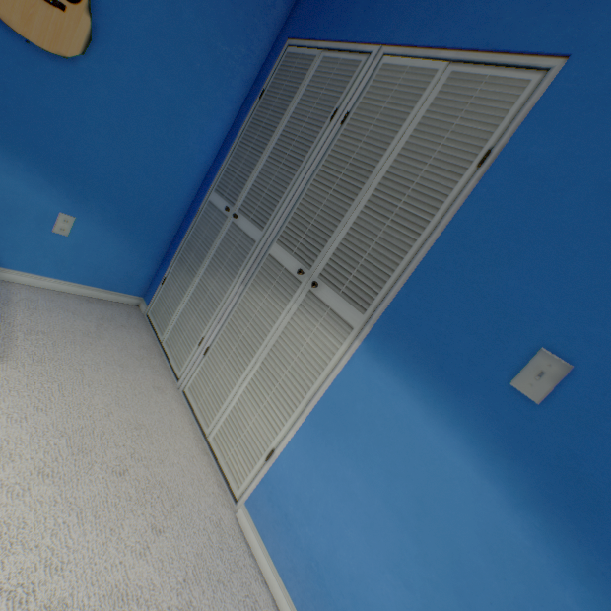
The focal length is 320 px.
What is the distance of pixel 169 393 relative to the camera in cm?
185

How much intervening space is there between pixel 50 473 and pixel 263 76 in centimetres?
234

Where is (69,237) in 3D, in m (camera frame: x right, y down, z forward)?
(-1.46, -0.42, 1.95)

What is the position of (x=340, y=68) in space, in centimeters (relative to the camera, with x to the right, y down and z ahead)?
(18, -120, 159)

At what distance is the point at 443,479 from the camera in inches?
37.2

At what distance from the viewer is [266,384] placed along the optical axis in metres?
1.48

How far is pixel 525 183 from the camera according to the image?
96 centimetres

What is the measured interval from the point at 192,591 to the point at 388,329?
114 centimetres

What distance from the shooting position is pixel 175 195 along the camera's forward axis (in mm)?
2177

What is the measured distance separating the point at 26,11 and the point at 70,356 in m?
1.54

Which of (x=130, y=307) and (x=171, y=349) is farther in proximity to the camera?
(x=130, y=307)

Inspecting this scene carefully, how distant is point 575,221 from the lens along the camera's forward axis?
870 mm

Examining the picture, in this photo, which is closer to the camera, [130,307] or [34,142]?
[34,142]

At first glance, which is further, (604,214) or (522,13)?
(522,13)

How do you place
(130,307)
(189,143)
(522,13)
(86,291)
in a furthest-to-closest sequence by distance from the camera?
(130,307), (86,291), (189,143), (522,13)

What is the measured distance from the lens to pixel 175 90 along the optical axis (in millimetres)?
1849

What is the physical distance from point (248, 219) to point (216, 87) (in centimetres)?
90

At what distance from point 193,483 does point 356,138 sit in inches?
68.6

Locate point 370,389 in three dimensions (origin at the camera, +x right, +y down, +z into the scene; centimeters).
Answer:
(24, 31, 115)

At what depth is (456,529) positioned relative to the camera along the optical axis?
902 mm

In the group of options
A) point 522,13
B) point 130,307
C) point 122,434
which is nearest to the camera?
point 522,13

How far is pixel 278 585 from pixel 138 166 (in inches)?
89.7

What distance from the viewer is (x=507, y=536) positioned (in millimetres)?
830
